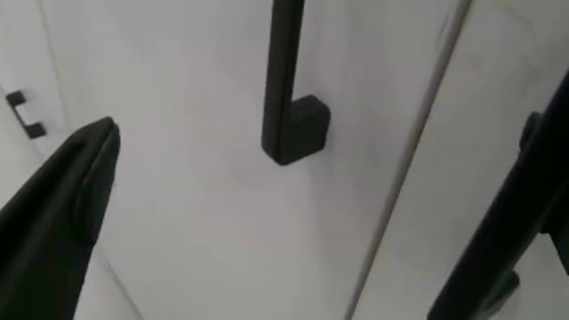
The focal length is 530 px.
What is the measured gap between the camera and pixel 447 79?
0.396 feet

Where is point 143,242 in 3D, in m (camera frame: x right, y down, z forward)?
(-0.118, 0.069, 0.439)

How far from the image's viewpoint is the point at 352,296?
0.189 m

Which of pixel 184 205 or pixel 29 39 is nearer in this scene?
pixel 184 205

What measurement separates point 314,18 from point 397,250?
0.073m

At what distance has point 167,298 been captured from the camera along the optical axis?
44.2 cm

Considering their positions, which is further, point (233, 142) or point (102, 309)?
point (102, 309)

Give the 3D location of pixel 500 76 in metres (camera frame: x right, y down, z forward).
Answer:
(0.046, -0.018, 0.111)

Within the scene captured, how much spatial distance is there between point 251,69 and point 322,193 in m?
0.051

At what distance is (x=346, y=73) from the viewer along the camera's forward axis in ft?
0.478

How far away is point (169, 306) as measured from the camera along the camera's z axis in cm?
44.7

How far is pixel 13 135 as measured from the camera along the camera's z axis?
952mm

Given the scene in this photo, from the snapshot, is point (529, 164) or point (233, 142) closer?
point (529, 164)

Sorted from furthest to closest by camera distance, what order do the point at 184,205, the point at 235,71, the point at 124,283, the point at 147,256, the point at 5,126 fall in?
the point at 5,126
the point at 124,283
the point at 147,256
the point at 184,205
the point at 235,71

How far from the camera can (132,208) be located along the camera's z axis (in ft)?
1.405

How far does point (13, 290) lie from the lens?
7.6 cm

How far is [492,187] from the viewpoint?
0.126m

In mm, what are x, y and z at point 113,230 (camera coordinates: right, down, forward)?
(-179, 74, 547)

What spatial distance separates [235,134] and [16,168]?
0.819 metres

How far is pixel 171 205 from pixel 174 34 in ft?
0.443

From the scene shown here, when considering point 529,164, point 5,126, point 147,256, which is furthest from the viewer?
point 5,126

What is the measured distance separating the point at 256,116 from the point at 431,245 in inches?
3.22
